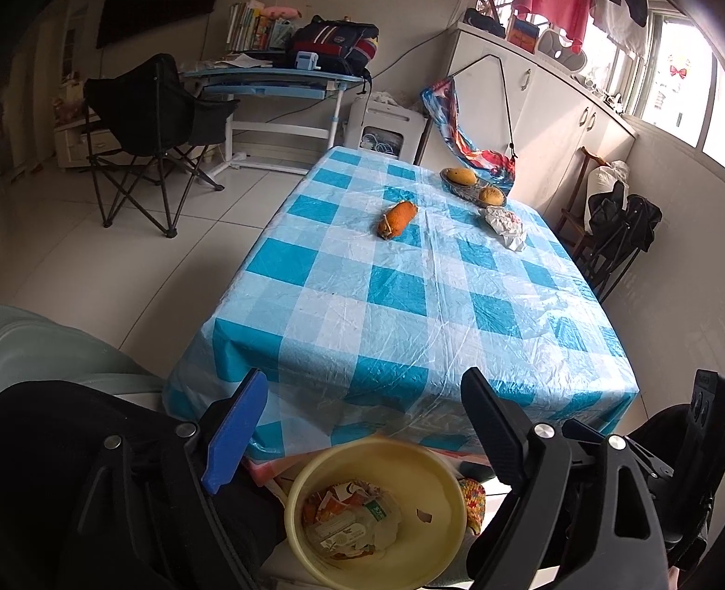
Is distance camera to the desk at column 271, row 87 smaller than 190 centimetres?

yes

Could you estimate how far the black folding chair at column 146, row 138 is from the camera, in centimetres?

63 centimetres from the camera.

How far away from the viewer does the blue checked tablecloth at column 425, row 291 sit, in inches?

Around 11 inches.

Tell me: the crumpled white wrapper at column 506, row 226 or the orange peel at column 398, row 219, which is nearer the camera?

The orange peel is closest.

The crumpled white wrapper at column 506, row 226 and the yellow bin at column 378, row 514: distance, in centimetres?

The distance is about 52 centimetres.

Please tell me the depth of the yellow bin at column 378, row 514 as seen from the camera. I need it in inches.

The camera is 15 inches from the yellow bin at column 378, row 514.

